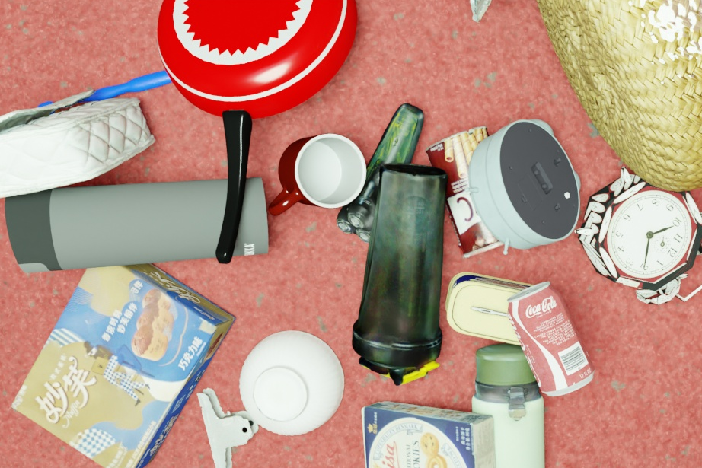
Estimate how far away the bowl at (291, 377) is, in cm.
76.6
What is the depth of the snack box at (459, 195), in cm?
72.7
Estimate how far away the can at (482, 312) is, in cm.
72.3
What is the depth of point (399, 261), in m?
0.663
